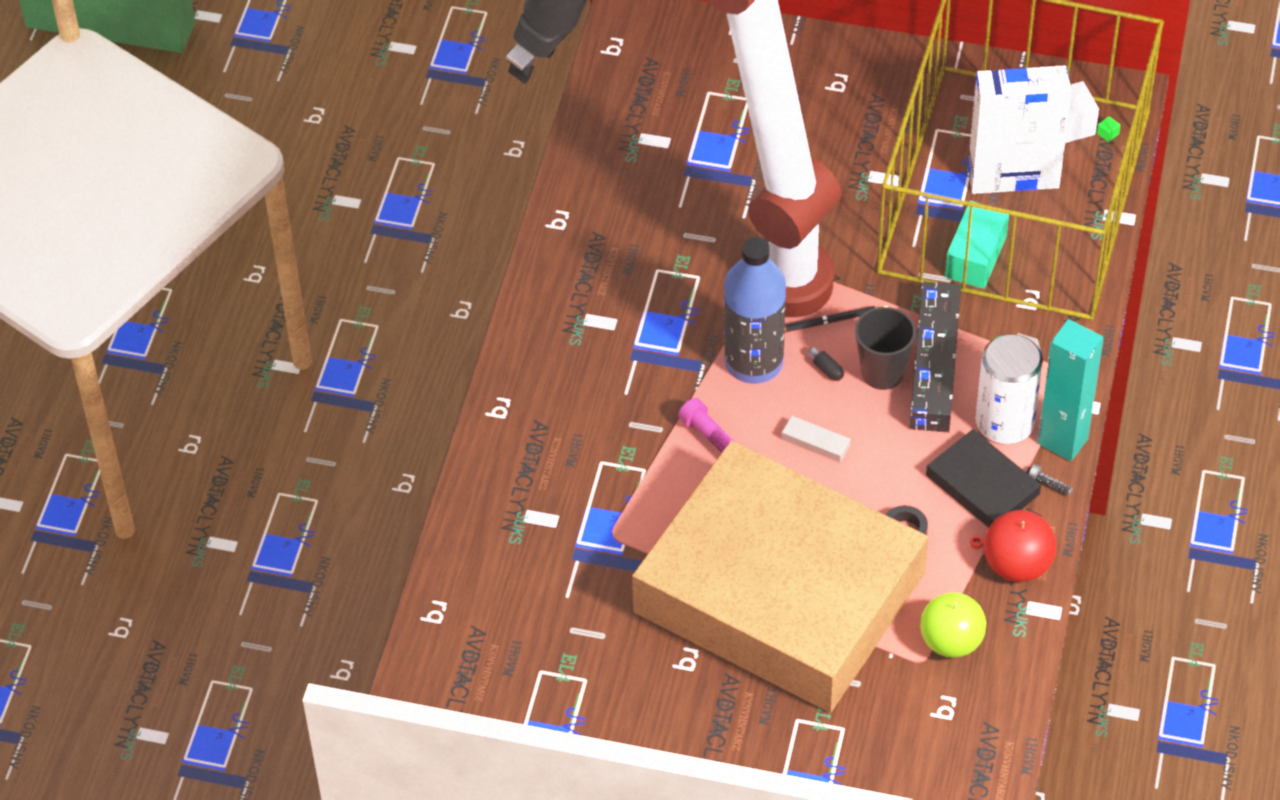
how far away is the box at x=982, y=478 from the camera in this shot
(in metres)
3.73
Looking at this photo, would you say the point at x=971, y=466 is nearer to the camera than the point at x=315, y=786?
Yes.
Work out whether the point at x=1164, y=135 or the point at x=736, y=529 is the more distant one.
point at x=1164, y=135
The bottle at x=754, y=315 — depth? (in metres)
3.73
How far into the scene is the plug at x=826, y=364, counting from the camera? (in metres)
3.83
